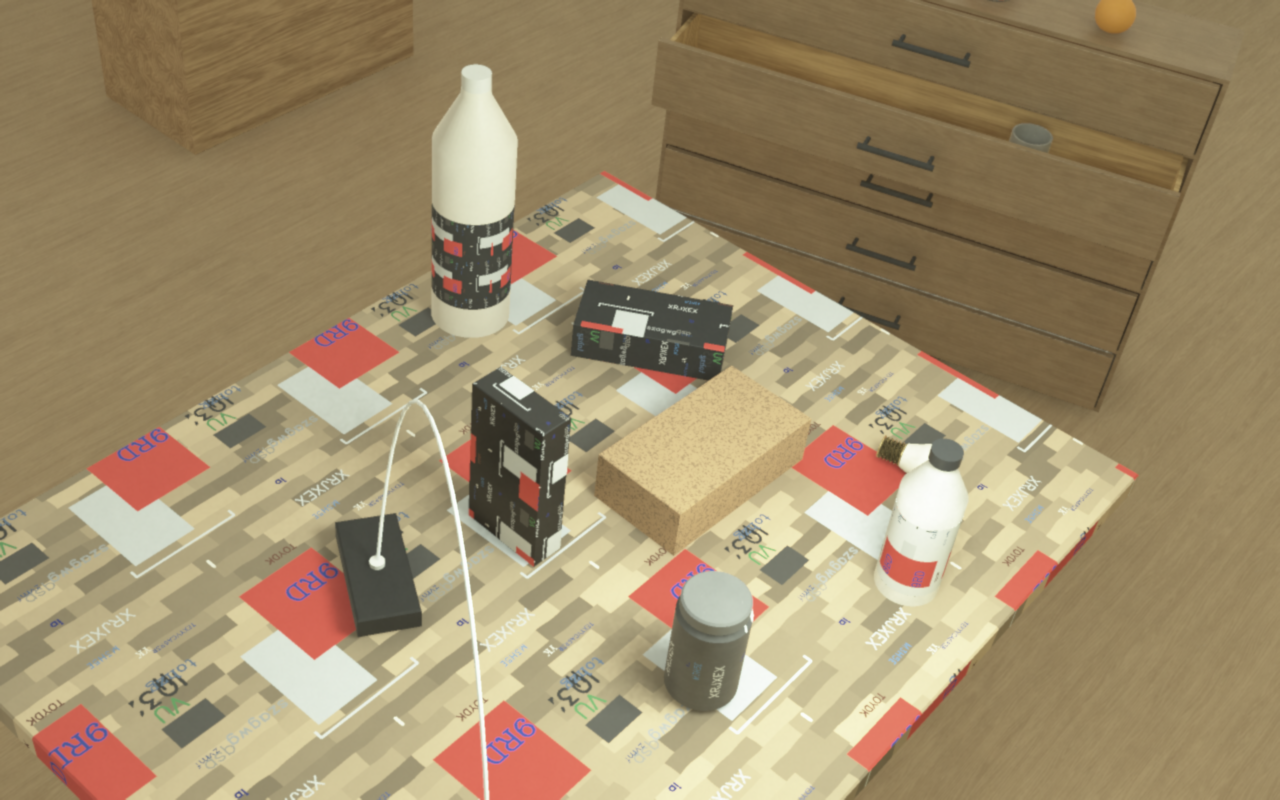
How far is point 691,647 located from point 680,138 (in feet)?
5.396

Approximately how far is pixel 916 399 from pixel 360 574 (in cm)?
65.7

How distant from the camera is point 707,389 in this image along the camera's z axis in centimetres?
161.9

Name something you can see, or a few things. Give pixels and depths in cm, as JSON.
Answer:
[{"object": "jar", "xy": [708, 640], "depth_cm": 131.9}, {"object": "bottle", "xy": [472, 211], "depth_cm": 162.2}]

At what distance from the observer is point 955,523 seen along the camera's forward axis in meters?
1.436

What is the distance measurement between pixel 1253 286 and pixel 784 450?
76.56 inches

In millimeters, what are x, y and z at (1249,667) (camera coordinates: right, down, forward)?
(946, 415, 2418)

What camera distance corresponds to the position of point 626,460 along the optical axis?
1.530 metres

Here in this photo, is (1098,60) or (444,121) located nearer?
(444,121)

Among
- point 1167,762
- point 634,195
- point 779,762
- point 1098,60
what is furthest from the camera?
point 1098,60

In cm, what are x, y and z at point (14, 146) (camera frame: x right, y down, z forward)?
(-125.5, -50.9, 312.7)

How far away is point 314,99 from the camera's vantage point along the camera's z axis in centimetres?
334.5

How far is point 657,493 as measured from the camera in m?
1.500

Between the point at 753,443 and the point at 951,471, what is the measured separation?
0.760ft

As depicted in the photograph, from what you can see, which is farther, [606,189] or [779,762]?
[606,189]

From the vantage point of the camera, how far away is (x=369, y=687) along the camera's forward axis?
4.512 ft

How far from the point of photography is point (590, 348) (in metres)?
1.717

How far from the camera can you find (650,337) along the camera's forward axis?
169.4cm
